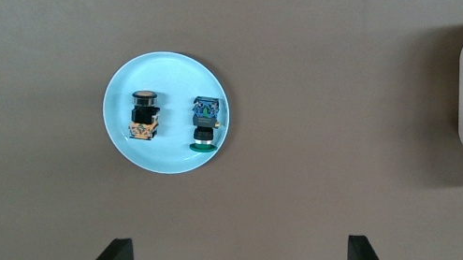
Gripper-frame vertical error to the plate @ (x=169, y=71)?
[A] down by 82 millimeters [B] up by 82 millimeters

B

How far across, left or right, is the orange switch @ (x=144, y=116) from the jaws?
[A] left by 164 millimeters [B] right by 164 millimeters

A

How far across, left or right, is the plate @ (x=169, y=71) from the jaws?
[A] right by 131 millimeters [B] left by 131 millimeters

B

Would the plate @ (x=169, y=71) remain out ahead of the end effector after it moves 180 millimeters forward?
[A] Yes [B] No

A

